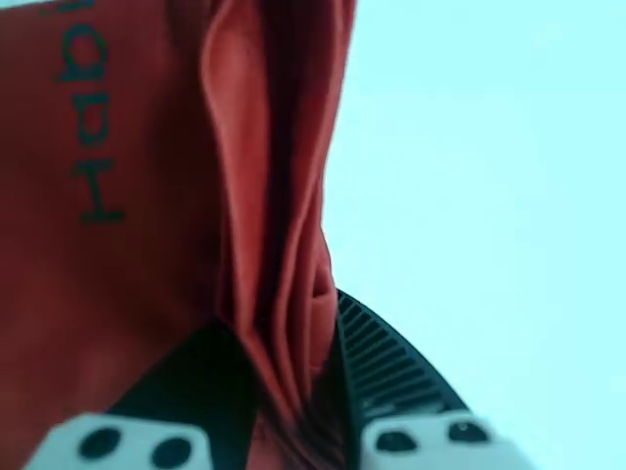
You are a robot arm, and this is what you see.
1. Can you tell how far pixel (376, 208) is from the camera in cm? No need to be exact. Use a full sentence.
The camera is separated from pixel (376, 208) by 17 centimeters.
2. How far off is the red shirt at (117, 244) from whoever took this picture in cm? No need to be exact. Use a full sentence.
The camera sees the red shirt at (117, 244) at a depth of 13 centimeters.
3. In three-dimensional space, how far apart are pixel (123, 130) and the red shirt at (117, 244) in cm? No need to be exact. Use a full sentence.
Taking depth into account, pixel (123, 130) and the red shirt at (117, 244) are 3 centimeters apart.
